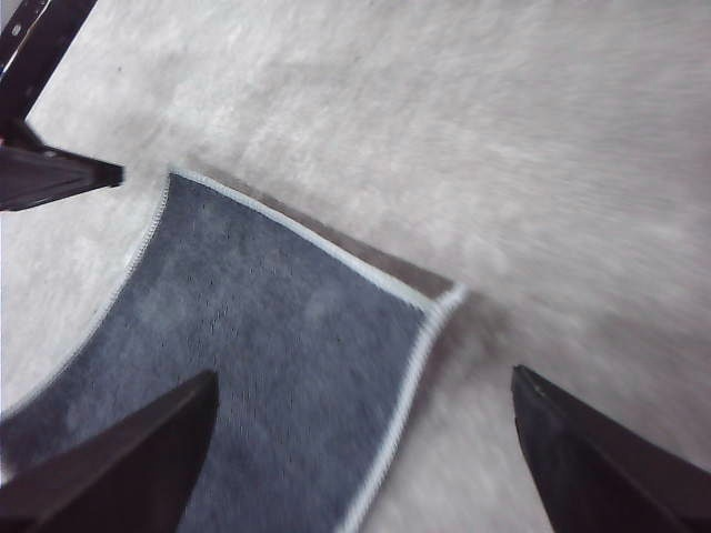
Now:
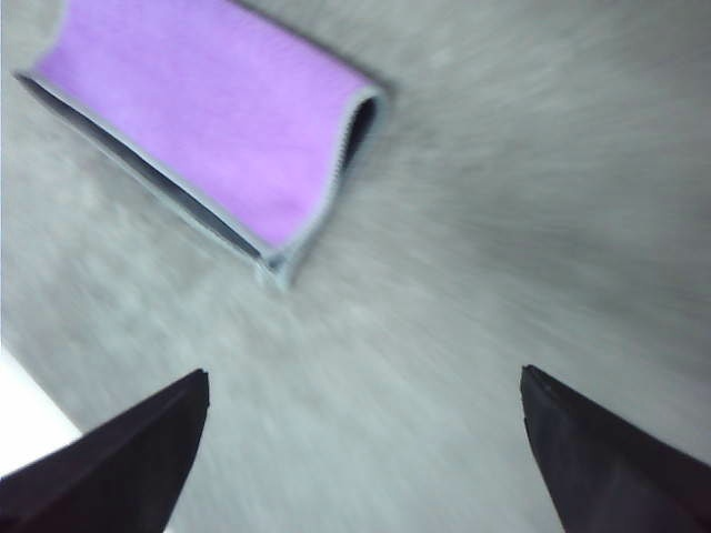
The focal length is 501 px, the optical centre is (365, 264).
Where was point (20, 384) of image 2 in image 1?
out of view
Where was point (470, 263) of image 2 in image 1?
out of view
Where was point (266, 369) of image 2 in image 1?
out of view
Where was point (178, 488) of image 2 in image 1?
on the gripper
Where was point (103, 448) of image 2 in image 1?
on the gripper
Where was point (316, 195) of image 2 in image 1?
out of view
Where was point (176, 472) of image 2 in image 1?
on the gripper
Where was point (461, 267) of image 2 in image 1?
out of view
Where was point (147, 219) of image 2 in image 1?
out of view
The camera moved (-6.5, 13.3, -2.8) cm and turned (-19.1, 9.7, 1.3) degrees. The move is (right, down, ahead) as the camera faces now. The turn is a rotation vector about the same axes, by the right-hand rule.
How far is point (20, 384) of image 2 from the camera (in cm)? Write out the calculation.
Match in image 1: out of view, so can't triangulate
Depth ≈ 35.6 cm
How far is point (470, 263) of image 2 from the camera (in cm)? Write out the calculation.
Match in image 1: out of view, so can't triangulate
Depth ≈ 22.5 cm
